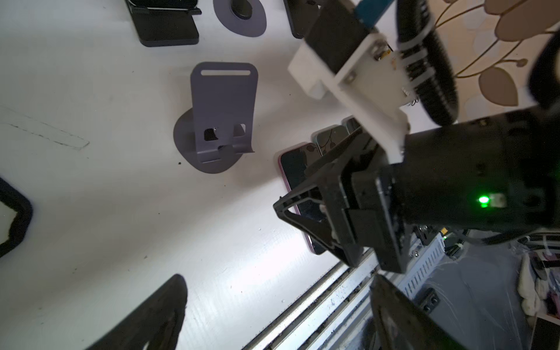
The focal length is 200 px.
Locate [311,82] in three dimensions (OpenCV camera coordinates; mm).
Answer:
(19, -53, 120)

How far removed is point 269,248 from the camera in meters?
0.255

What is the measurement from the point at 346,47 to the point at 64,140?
0.262 meters

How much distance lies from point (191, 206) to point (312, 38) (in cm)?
19.8

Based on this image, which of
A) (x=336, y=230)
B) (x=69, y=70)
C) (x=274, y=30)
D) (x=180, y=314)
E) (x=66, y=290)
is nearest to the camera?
(x=180, y=314)

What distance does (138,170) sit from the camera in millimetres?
211

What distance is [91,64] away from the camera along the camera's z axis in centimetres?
21.0

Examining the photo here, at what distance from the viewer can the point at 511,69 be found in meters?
0.480

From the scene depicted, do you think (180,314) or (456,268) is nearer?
(180,314)

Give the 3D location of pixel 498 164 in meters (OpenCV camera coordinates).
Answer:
(0.099, -0.004, 0.089)

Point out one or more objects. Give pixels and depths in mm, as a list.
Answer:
- bare stand (224, 100): 172 mm

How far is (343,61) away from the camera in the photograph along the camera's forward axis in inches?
4.14

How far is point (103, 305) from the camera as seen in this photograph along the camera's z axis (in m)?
0.181

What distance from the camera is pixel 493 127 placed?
0.315ft

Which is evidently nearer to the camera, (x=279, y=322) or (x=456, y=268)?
(x=279, y=322)

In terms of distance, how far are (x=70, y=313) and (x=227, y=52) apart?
0.319 meters

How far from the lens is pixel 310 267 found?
0.902 ft

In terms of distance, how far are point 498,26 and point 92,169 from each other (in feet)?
2.743
